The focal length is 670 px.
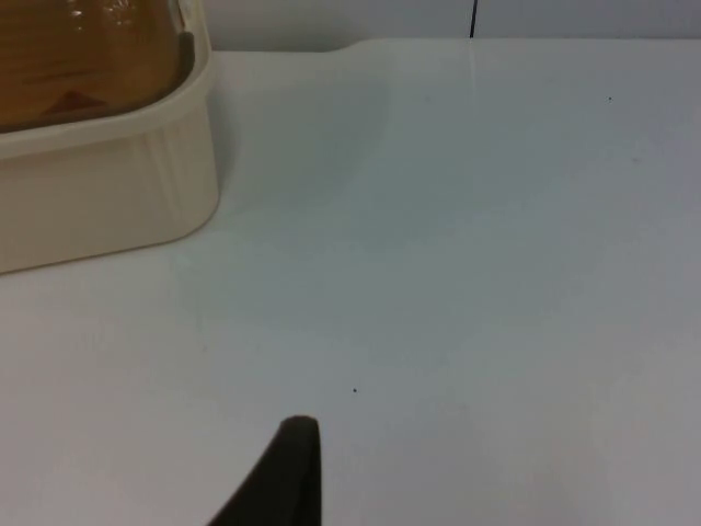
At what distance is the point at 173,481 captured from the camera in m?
0.41

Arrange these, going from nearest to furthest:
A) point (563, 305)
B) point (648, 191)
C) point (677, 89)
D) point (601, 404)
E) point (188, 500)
1. point (188, 500)
2. point (601, 404)
3. point (563, 305)
4. point (648, 191)
5. point (677, 89)

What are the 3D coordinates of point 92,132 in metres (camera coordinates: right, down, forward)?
(-0.162, -0.095, 0.424)

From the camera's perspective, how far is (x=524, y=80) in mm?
681

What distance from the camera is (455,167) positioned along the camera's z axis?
23.44 inches

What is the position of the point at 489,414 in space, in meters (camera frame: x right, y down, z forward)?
(0.091, 0.086, 0.434)

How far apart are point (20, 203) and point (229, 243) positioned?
0.498 feet

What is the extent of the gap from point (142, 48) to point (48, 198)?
0.12 metres

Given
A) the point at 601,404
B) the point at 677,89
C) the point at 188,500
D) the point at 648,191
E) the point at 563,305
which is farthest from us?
the point at 677,89

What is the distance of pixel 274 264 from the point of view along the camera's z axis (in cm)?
52.4

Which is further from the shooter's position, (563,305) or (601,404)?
(563,305)

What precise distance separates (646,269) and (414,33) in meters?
0.38

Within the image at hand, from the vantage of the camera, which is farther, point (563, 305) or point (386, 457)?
point (563, 305)

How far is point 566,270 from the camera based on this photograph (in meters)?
0.51

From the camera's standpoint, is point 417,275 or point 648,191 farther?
point 648,191

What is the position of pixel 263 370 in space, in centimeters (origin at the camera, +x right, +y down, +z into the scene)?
(-5.9, 6.1, 46.0)

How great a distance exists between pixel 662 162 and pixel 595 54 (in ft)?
0.59

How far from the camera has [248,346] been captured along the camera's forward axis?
18.61 inches

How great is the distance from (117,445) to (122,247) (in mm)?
167

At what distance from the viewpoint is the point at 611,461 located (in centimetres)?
41.1

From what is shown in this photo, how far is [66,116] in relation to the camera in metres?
0.42

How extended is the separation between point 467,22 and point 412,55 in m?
0.07

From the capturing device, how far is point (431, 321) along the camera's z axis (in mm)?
484
